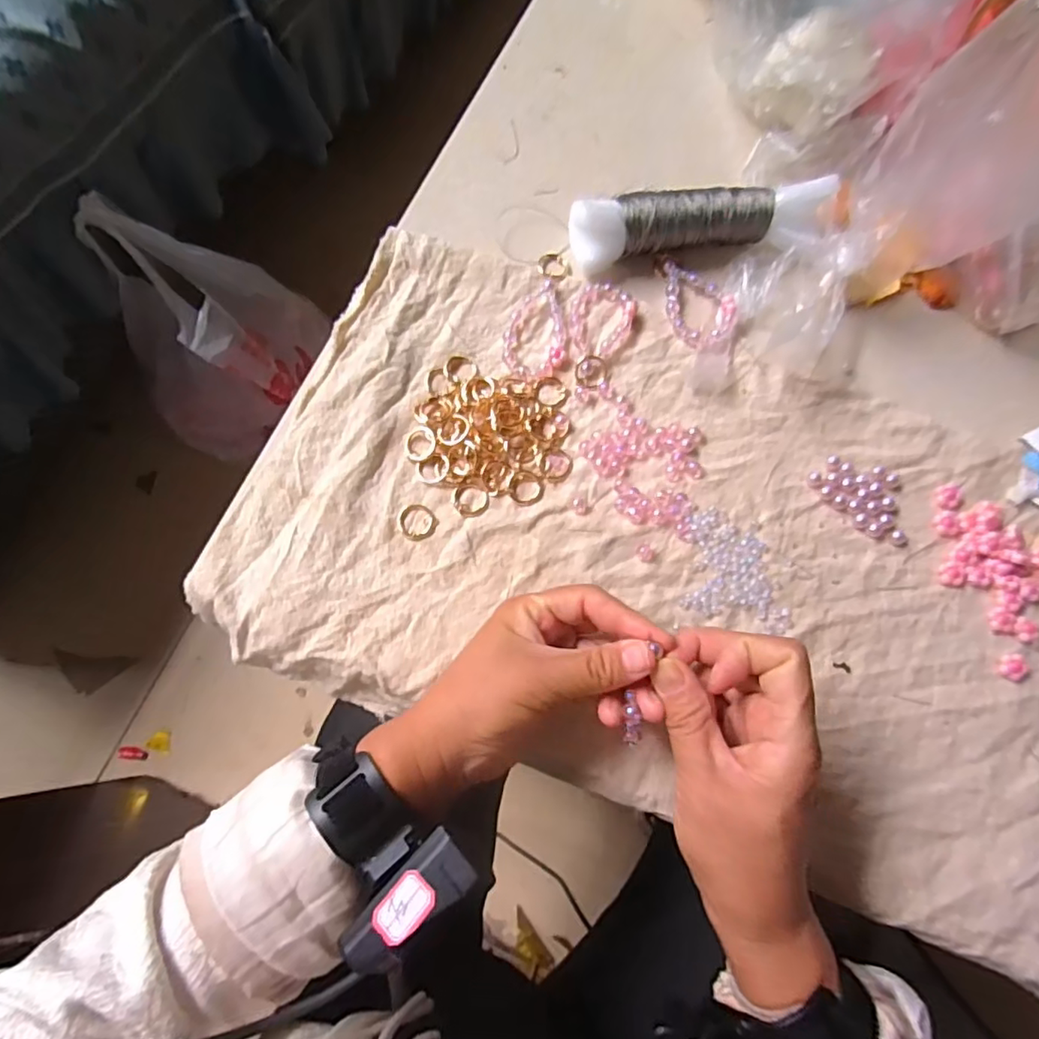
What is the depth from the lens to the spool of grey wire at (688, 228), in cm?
40.8
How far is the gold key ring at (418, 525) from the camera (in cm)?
37.2
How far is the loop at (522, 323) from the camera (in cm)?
40.2
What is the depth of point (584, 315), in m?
0.402
